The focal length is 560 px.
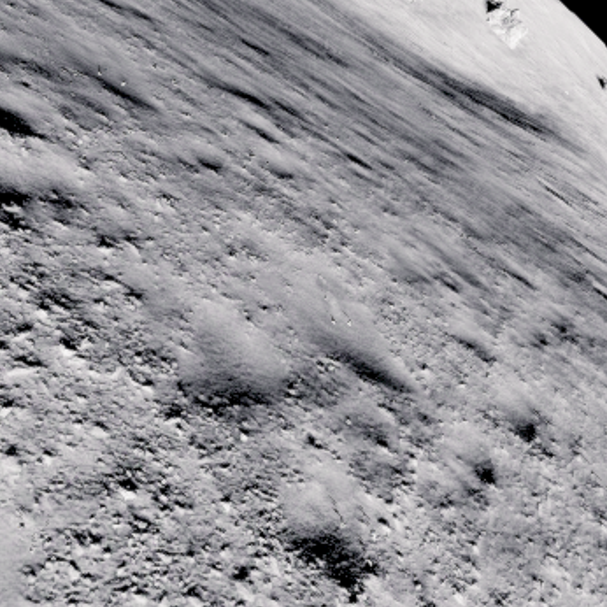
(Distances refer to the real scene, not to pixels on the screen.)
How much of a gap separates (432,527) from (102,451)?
2.62 meters

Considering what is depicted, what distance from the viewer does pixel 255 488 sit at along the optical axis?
3.67 meters

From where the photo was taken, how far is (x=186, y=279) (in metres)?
4.52

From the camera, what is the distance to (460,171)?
1469 cm

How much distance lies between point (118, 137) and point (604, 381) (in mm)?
8264

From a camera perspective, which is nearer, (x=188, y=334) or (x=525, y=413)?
(x=188, y=334)

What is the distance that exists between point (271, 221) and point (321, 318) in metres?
1.34

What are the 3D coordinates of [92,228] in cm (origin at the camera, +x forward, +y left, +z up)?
(419, 164, 59)

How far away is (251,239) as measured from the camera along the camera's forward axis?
560 cm

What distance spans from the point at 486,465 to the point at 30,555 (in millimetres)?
4210

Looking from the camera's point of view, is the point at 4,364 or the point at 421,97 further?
the point at 421,97

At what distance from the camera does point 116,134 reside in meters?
5.34

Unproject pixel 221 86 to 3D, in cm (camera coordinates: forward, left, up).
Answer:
(833, 129, 341)

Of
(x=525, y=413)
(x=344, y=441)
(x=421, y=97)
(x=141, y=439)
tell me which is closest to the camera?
(x=141, y=439)

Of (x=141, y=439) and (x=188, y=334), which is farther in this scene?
(x=188, y=334)

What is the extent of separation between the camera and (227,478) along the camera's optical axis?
3576mm

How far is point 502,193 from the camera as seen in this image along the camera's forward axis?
1564 centimetres

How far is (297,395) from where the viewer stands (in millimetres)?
4497

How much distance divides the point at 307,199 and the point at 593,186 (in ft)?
98.5

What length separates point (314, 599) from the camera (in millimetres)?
3483

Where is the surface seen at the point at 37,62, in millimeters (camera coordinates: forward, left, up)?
(5341, 2782, 2517)

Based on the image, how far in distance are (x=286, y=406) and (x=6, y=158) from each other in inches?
113

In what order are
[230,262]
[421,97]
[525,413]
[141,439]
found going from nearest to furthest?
[141,439] < [230,262] < [525,413] < [421,97]
